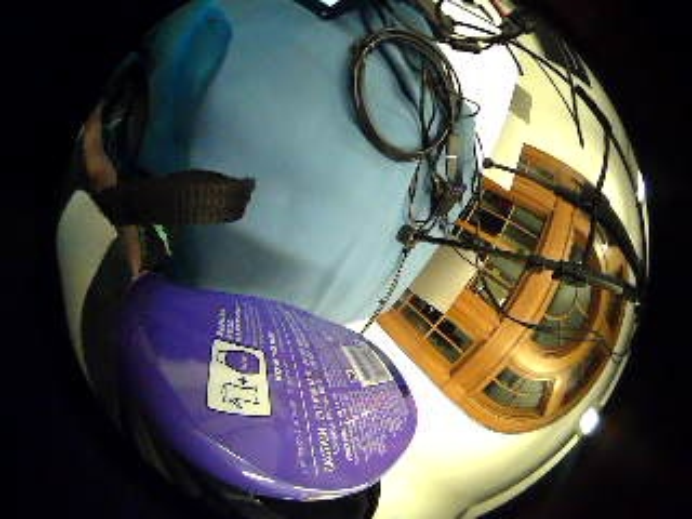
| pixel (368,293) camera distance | 13.0 inches |
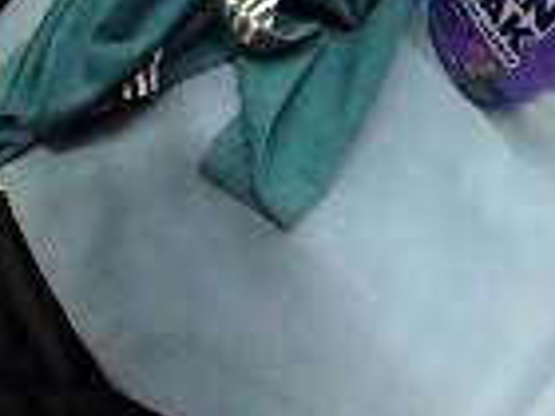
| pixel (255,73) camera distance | 5.1 inches |
